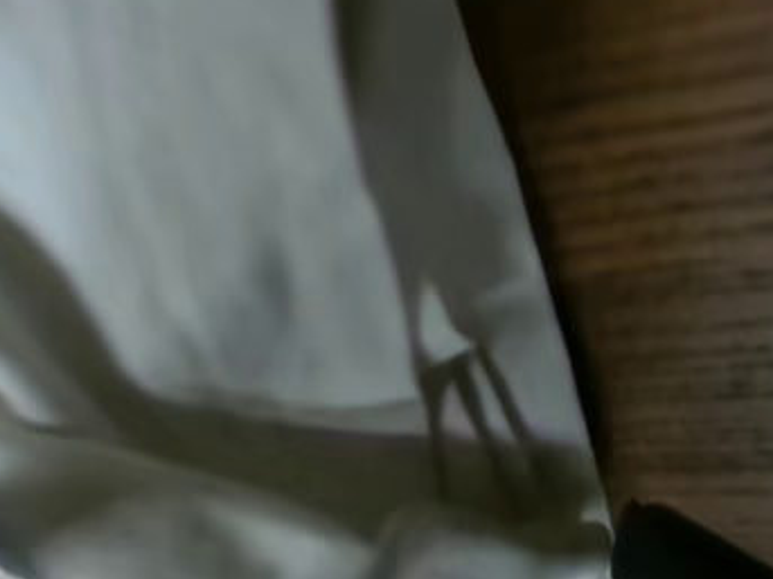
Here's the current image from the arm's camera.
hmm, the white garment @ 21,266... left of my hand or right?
left
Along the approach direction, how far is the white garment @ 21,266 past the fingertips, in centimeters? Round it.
3 centimeters
